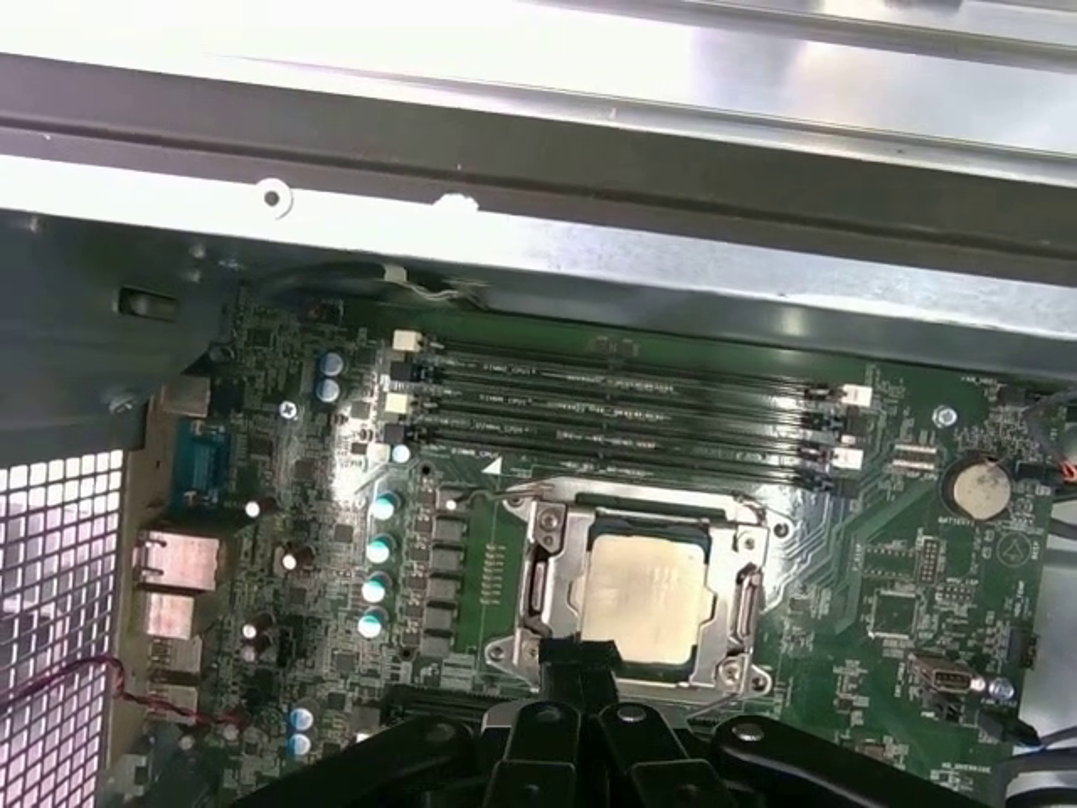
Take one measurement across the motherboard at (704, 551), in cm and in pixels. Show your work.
True size ≈ 29.8 cm
Edge pixels: (184, 551), (1042, 551)
Apparent size = 1042 - 184 = 858 px
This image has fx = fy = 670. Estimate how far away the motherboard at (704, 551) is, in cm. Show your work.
Distance from the camera = focal length × true size / apparent size = 670 × 29.8 / 858 = 23.3 cm
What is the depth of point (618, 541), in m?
0.232
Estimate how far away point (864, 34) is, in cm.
24.9
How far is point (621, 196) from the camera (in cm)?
8.4
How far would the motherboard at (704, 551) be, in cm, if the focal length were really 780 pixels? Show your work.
Distance from the camera = focal length × true size / apparent size = 780 × 29.8 / 858 = 27.1 cm
